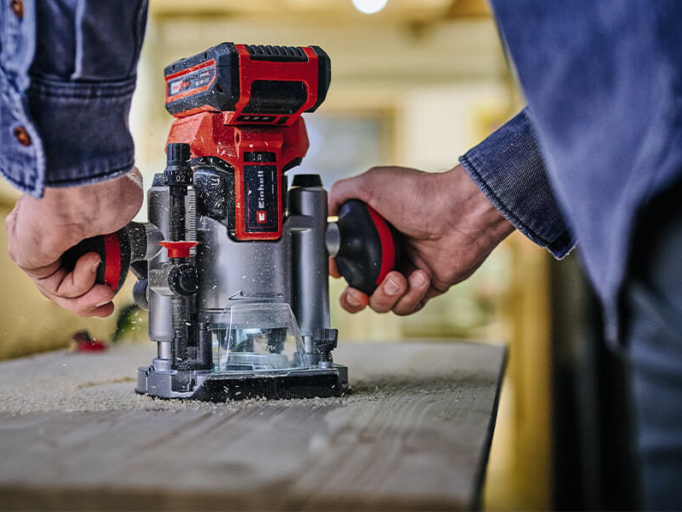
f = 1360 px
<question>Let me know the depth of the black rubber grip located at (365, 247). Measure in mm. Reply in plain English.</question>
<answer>1124 mm.</answer>
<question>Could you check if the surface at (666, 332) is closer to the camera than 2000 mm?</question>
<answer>yes</answer>
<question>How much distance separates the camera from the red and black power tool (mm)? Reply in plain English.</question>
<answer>That's 1043 mm.</answer>
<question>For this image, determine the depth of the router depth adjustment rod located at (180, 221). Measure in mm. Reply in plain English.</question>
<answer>The depth is 1038 mm.</answer>
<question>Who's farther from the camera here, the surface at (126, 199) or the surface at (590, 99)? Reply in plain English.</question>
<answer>The surface at (126, 199).</answer>
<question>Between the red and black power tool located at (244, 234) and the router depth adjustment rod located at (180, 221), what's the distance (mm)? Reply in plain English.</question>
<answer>The distance is about 50 mm.</answer>
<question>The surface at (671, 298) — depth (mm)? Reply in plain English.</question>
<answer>The surface at (671, 298) sits about 736 mm away.</answer>
